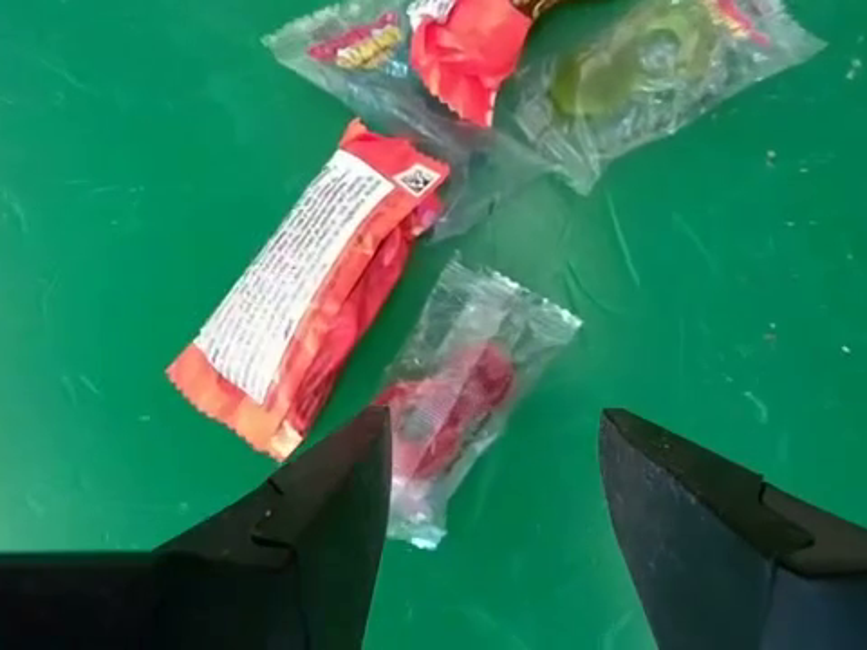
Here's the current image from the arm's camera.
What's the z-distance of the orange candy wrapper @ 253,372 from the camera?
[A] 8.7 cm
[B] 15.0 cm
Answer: B
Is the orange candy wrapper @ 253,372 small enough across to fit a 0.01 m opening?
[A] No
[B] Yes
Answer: A
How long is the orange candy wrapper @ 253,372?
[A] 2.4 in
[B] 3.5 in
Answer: B
